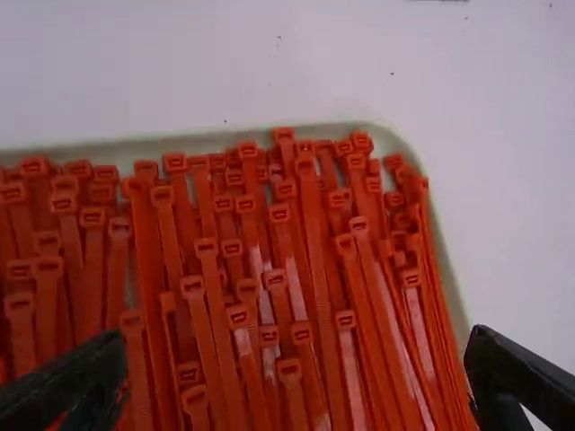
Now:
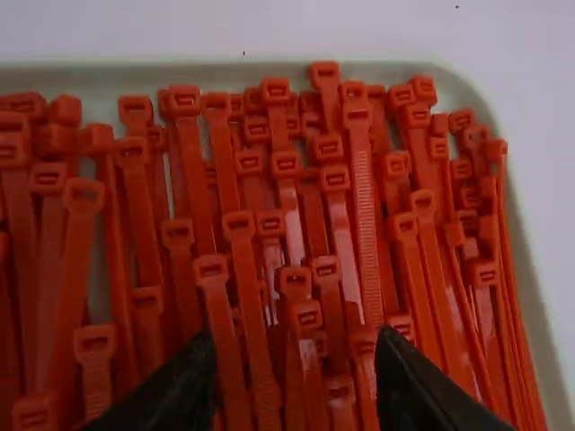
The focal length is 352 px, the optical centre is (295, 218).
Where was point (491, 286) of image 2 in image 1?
[417, 286]
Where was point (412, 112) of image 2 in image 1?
[351, 159]
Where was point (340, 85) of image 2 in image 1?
[294, 143]
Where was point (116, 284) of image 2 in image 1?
[136, 290]
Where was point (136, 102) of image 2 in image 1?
[146, 164]
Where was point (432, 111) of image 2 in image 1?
[369, 157]
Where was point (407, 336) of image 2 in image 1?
[350, 325]
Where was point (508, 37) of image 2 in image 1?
[436, 94]
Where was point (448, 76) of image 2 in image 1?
[381, 130]
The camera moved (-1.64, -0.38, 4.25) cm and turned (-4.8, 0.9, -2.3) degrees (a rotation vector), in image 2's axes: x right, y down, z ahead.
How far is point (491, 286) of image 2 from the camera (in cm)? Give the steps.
In image 1: (417, 286)
Lens distortion: small
Corrected for the turn = (417, 286) rotated by (4.8, -0.9, 2.3) degrees = (407, 260)
Disparity in x = 407 - 491 = -84 px
Pixels from centre = 407 - 295 = 112 px
Depth = (focal length * move right - pixels from centre * move ahead) / disparity = (352 * (-1.64) - 112 * 4.25) / (-84) = (-577.28 - 476) / (-84) = -1053.28 / (-84) = 12.5 cm
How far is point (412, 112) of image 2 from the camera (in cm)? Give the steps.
In image 1: (351, 159)
Lens distortion: small
Corrected for the turn = (351, 159) rotated by (4.8, -0.9, 2.3) degrees = (349, 131)
Disparity in x = 349 - 412 = -63 px
Pixels from centre = 349 - 295 = 54 px
Depth = (focal length * move right - pixels from centre * move ahead) / disparity = (352 * (-1.64) - 54 * 4.25) / (-63) = (-577.28 - 229.5) / (-63) = -806.78 / (-63) = 12.8 cm
